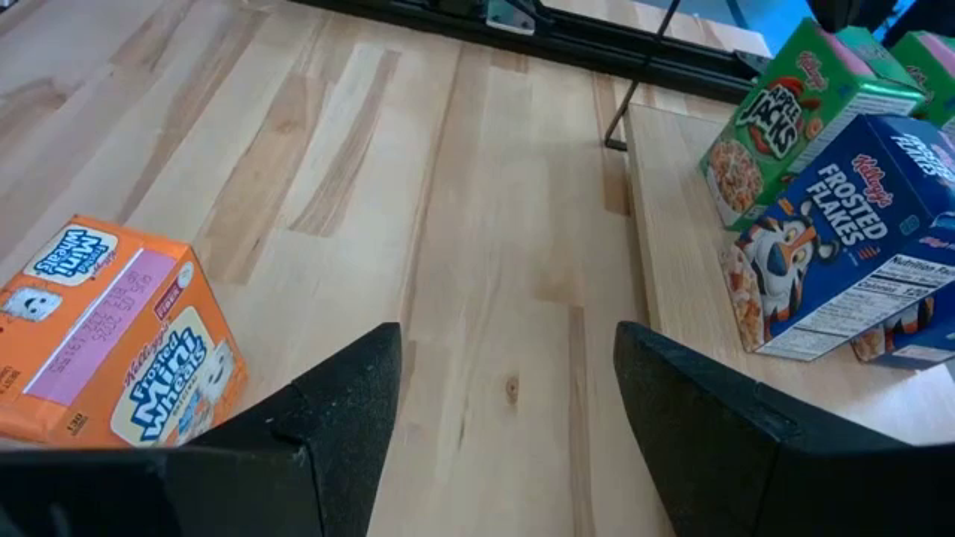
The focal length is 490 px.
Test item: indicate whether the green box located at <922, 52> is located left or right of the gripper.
right

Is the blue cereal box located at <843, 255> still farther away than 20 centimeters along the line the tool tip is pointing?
no

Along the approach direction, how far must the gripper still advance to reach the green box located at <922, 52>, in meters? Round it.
0.22

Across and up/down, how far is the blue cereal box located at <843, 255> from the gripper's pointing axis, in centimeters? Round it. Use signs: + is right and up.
+16, -2

